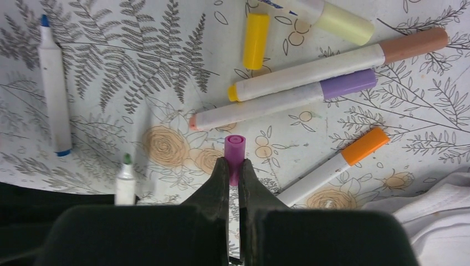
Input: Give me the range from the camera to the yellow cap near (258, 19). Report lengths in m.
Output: 0.133 m.
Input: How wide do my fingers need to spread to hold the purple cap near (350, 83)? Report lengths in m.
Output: 0.011 m.
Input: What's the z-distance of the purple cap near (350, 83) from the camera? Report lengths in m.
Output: 0.143 m.
